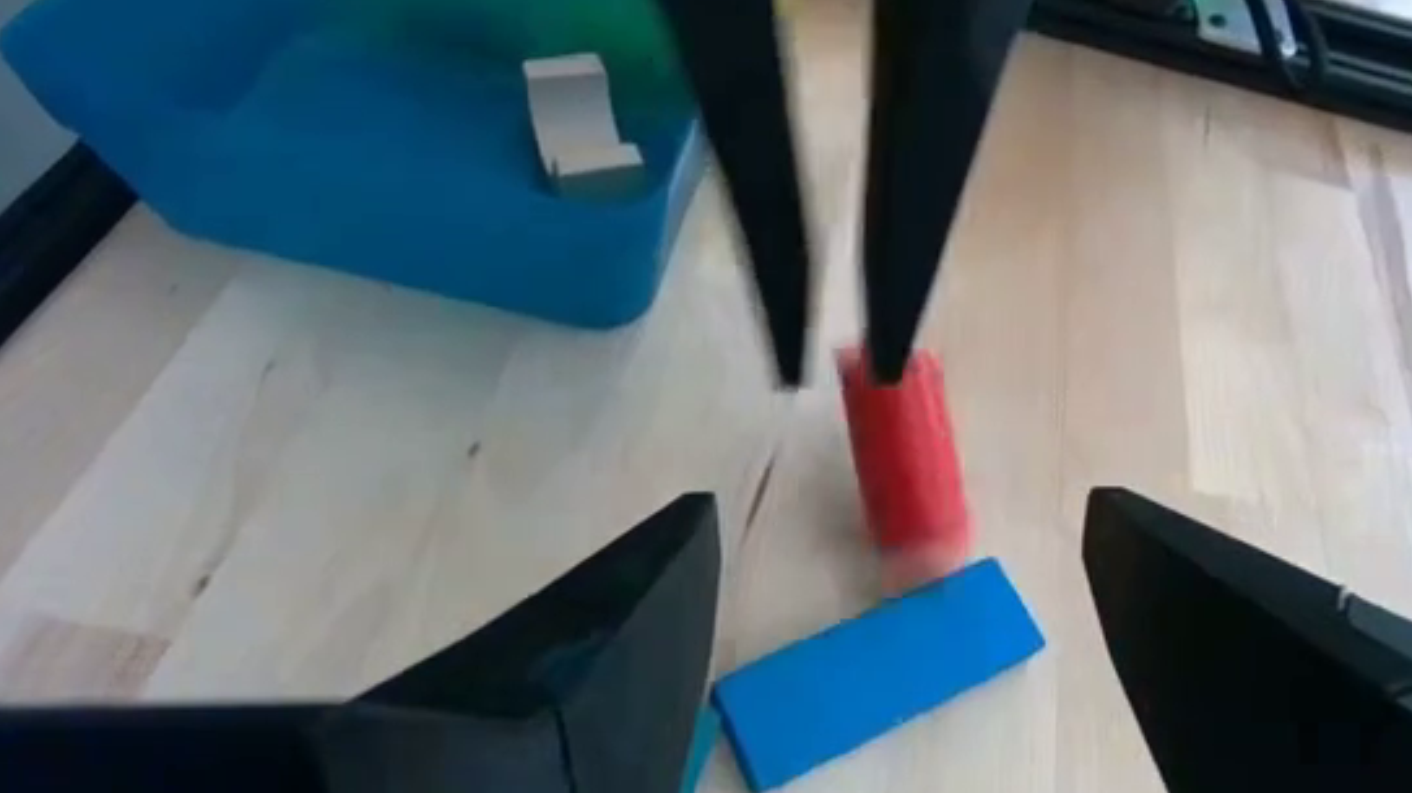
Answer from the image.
Prompt: Need to know how long the blue bar located at <880, 674> is before moving on. Use a full sentence.
Response: The real-world length of the blue bar located at <880, 674> comes to approximately 0.092 meters.

Prompt: For the blue bar located at <880, 674>, is its width over 0.01 meters? Reply YES or NO.
Response: YES

Prompt: In this picture, how far from the camera is the blue bar located at <880, 674>? Use a full sentence.
Response: Seen from the camera, the blue bar located at <880, 674> lies at a depth of 0.228 meters.

